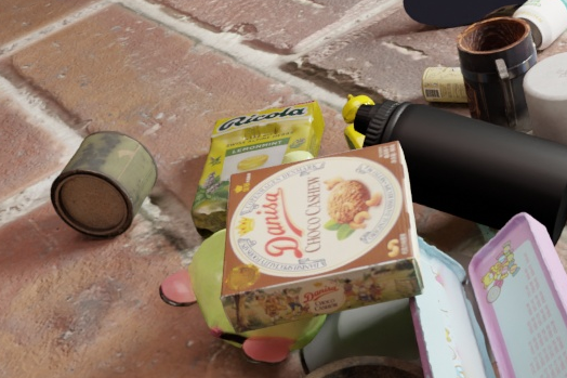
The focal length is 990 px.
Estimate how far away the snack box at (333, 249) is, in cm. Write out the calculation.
Edges: (223, 259), (414, 219)
Physical span: about 15.0 cm
Span in pixels = sqrt((414 - 223)^2 + (259 - 219)^2) = 195 px
Distance = focal length * physical span / span in pixels = 990 * 15.0 / 195 = 76.2 cm
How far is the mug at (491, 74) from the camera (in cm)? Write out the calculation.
Edges: (498, 16), (498, 125)
Physical span: about 10.8 cm
Span in pixels = 125 - 16 = 109 px
Distance = focal length * physical span / span in pixels = 990 * 10.8 / 109 = 98.1 cm
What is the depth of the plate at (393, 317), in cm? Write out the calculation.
Edges: (306, 373), (446, 253)
Physical span: about 15.0 cm
Span in pixels = sqrt((446 - 306)^2 + (373 - 253)^2) = 184 px
Distance = focal length * physical span / span in pixels = 990 * 15.0 / 184 = 80.7 cm
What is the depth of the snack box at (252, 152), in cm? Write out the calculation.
Edges: (191, 211), (320, 109)
Physical span: about 17.4 cm
Span in pixels = sqrt((320 - 191)^2 + (211 - 109)^2) = 164 px
Distance = focal length * physical span / span in pixels = 990 * 17.4 / 164 = 105.0 cm
